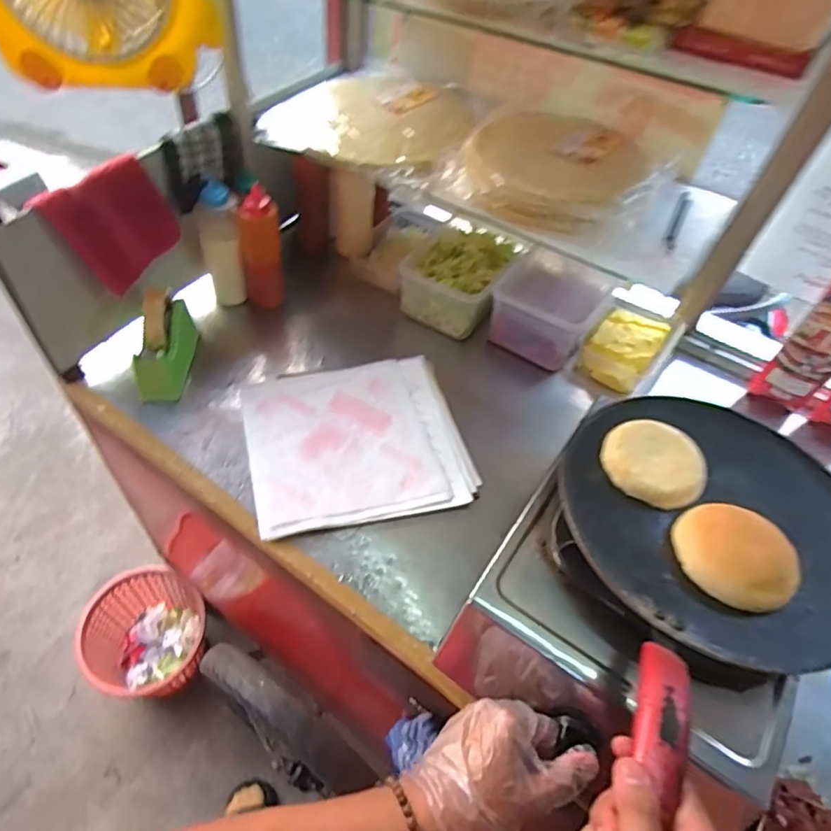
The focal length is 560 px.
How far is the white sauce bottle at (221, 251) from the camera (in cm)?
88.6
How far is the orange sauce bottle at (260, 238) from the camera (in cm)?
88.2
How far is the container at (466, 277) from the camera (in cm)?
94.1
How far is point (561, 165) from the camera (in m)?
0.71
